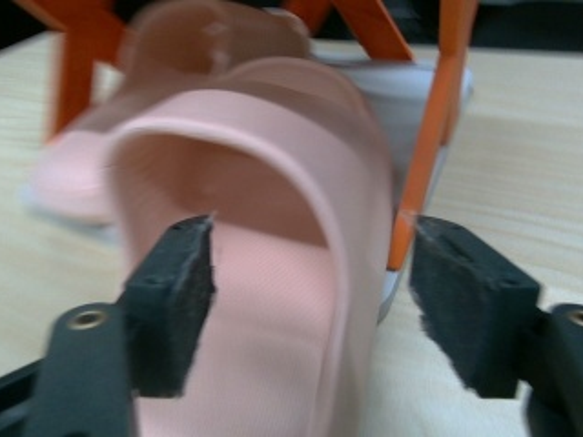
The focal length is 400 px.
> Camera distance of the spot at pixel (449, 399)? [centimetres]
I'd estimate 14.4 cm.
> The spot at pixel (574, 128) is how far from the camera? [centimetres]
It's 26.4 cm away.
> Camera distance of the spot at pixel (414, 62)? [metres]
0.337 m from the camera.
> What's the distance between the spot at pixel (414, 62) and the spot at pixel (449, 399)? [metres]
Approximately 0.280 m.
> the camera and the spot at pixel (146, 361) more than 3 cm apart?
Yes.
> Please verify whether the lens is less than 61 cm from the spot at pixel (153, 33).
Yes.
